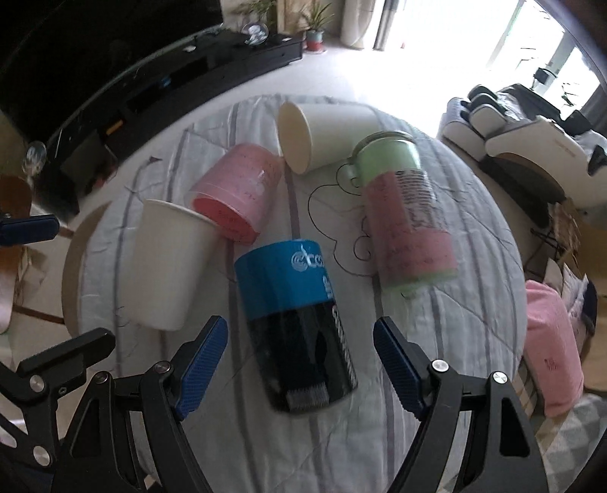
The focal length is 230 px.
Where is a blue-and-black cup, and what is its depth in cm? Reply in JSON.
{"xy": [296, 319], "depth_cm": 12.9}
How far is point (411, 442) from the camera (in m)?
0.152
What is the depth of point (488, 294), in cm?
19.4
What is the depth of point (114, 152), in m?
0.940
